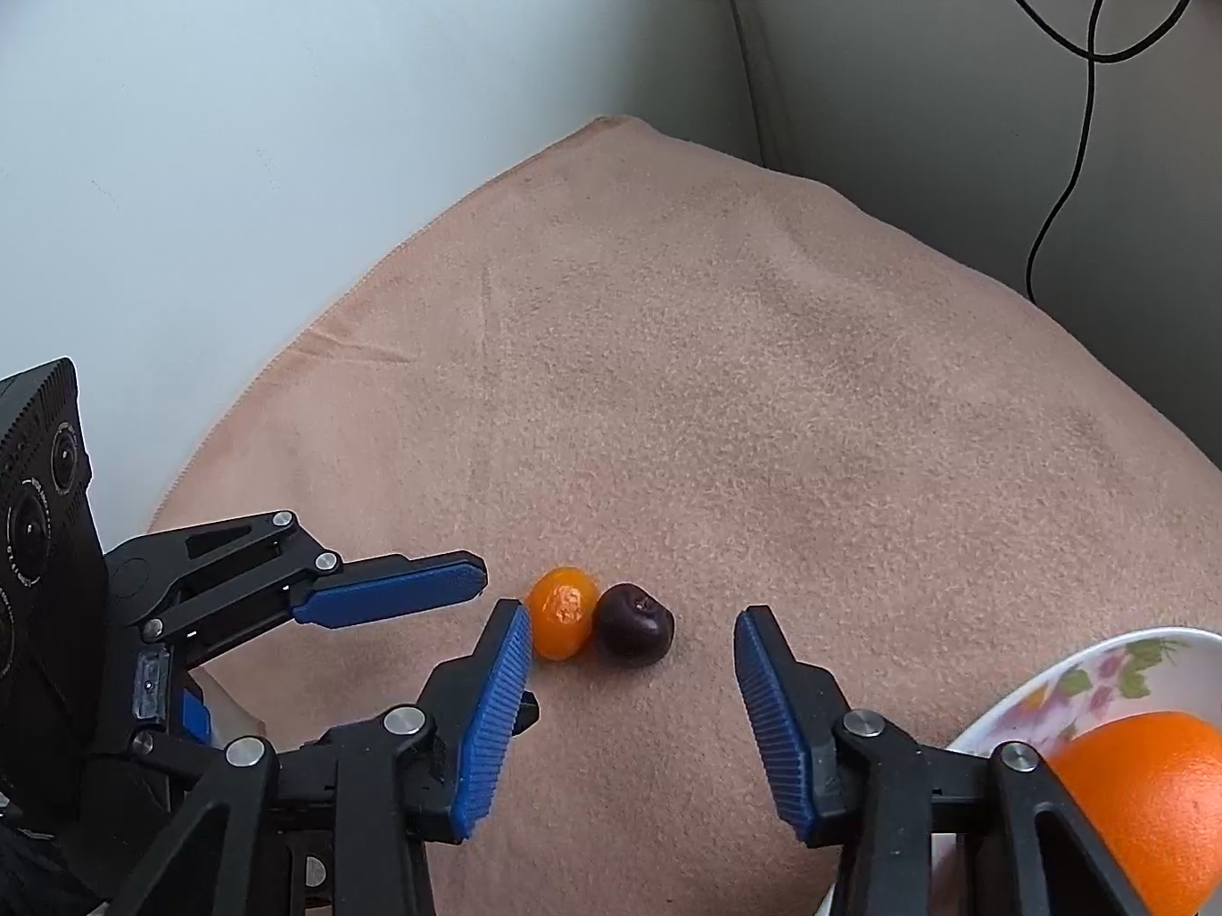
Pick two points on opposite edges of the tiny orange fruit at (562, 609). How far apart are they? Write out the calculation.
Actual size ≈ 2.8 cm
Edges: (562, 566), (562, 659)
Apparent size = 659 - 566 = 93 px
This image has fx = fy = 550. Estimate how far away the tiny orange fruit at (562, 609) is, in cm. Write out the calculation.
Depth = focal length × actual size / apparent size = 550 × 2.8 / 93 = 16.6 cm
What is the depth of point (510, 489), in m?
0.198
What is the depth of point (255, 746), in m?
0.064
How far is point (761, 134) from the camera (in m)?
0.398
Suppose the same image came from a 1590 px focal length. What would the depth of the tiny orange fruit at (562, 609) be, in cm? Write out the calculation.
Depth = focal length × actual size / apparent size = 1590 × 2.8 / 93 = 47.9 cm
